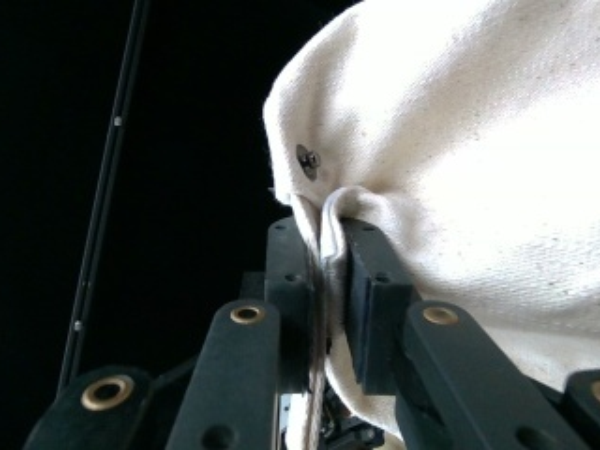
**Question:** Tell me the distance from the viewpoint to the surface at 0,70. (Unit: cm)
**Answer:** ~91.8cm

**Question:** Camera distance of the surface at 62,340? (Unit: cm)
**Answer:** ~99.1cm

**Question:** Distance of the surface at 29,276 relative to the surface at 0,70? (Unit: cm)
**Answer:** ~48.8cm

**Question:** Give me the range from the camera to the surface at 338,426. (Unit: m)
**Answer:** ~0.420m

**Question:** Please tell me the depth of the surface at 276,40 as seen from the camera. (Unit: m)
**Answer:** ~1.262m

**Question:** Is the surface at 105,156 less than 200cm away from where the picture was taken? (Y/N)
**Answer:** Y

